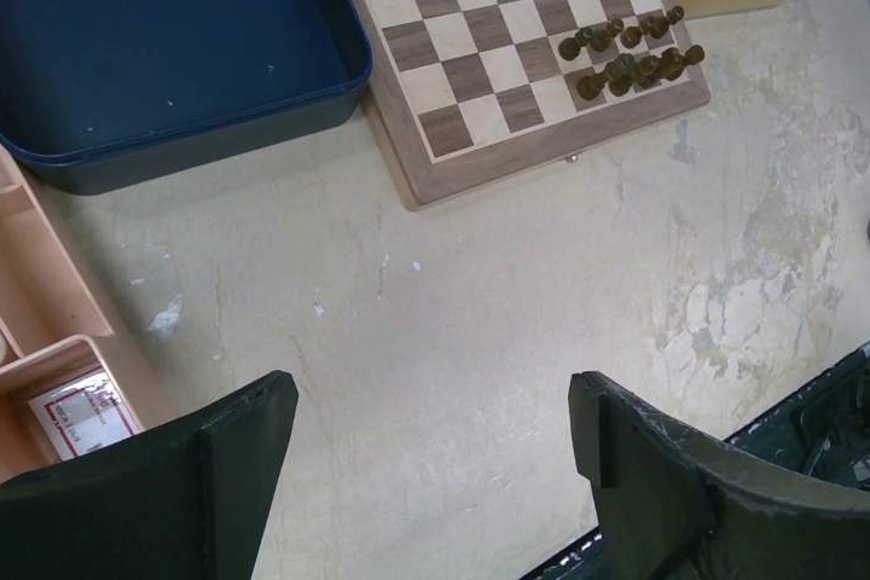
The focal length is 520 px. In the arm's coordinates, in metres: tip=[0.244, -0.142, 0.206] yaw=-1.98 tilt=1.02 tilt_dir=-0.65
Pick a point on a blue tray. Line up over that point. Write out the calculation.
Blue tray: pixel (163, 73)
Where the gripper would land: (335, 375)
Offset right in the image ≈ -0.109 m
Offset up in the image ≈ 0.175 m
Image right, in the arm's axes = (cos(yaw), sin(yaw)) = (cos(-1.98), sin(-1.98)) = (-0.398, -0.917)
Image up, in the arm's axes = (-sin(yaw), cos(yaw)) = (0.917, -0.398)
Move = offset right × image right + offset up × image up = -0.109 × (-0.398, -0.917) + 0.175 × (0.917, -0.398) = (0.204, 0.030) m
Target = tip + move = (0.244, -0.142) + (0.204, 0.030) = (0.448, -0.112) m
Distance to move = √(0.204² + 0.030²) = 0.206 m
Lined up to begin with (within 0.02 m)? 0.206 ≥ 0.02, so no
